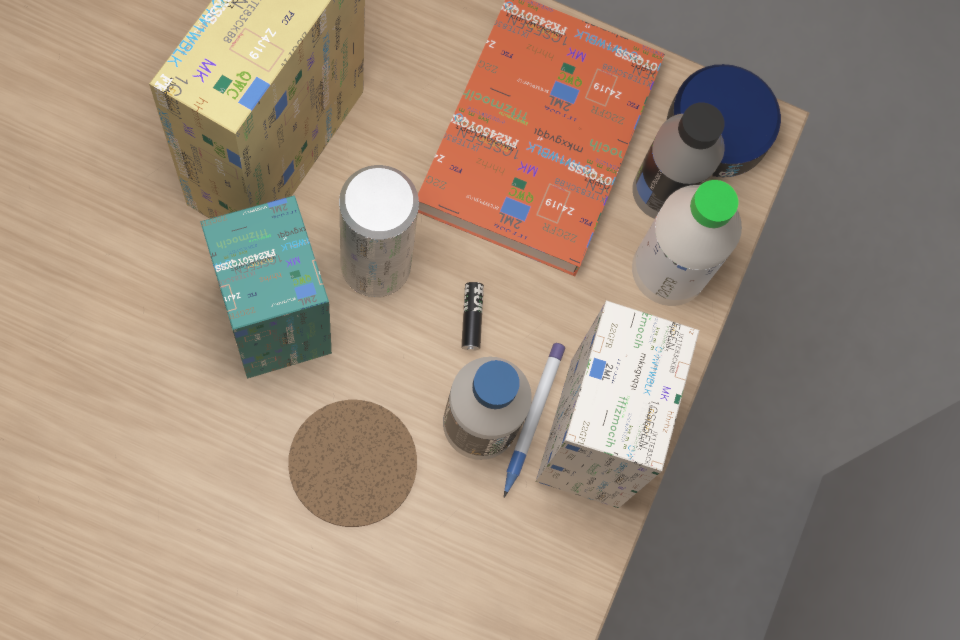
From the camera, how far is the can at column 377, row 229?
896 millimetres or so.

Please report the distance between the lens and the bottle at column 687, row 242.
The bottle at column 687, row 242 sits about 938 millimetres away.

So how far away from us is the box at column 618, row 405 in this picture?
The depth is 861 millimetres.

Is the point at column 715, row 399 located more distant from the camera compared to the point at column 625, row 114?
yes

Of the point at column 728, row 143 and the point at column 172, row 135, which one is farther from the camera?
The more distant is the point at column 728, row 143.

What depth would a depth sensor at the camera report for the point at column 619, row 392?
I'd estimate 864 millimetres.

Can you tell me whether the point at column 574, row 0 or the point at column 767, row 142 is closer to the camera?
Closer: the point at column 767, row 142

